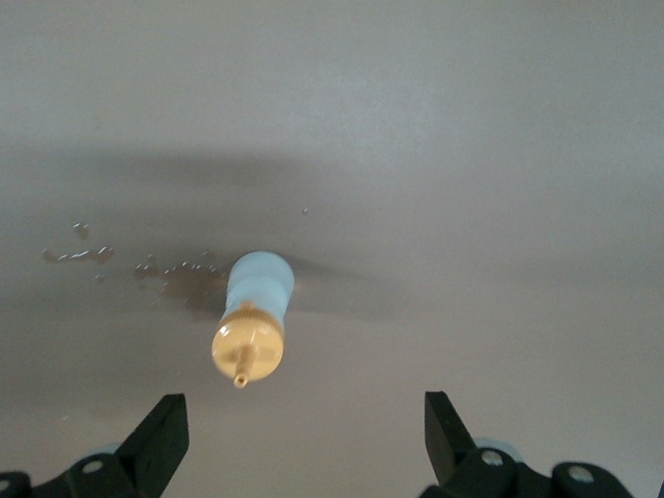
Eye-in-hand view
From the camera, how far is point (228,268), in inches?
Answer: Around 17.7 inches
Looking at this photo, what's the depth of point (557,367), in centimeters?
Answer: Around 52.9 centimeters
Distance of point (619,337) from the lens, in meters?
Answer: Around 0.527 meters
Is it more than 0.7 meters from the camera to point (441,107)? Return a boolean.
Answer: False
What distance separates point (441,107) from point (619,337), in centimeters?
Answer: Around 38.9 centimeters
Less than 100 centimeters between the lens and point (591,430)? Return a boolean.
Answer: True
